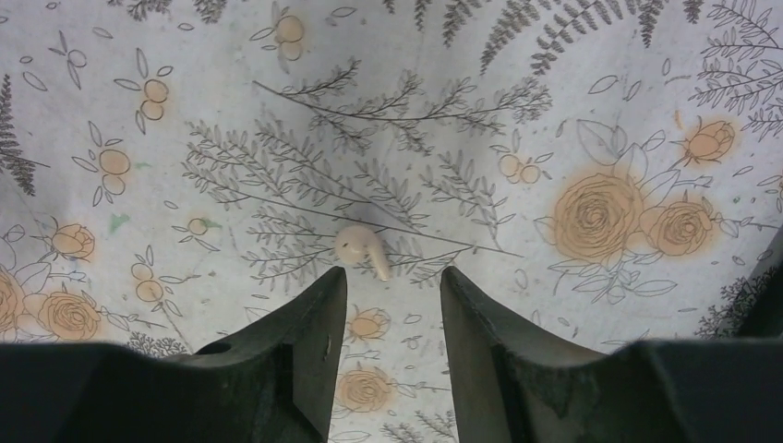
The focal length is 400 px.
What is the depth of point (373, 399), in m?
0.207
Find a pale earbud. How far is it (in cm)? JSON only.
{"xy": [357, 242], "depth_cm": 18.2}
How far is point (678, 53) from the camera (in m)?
0.161
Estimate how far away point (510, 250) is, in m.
0.185
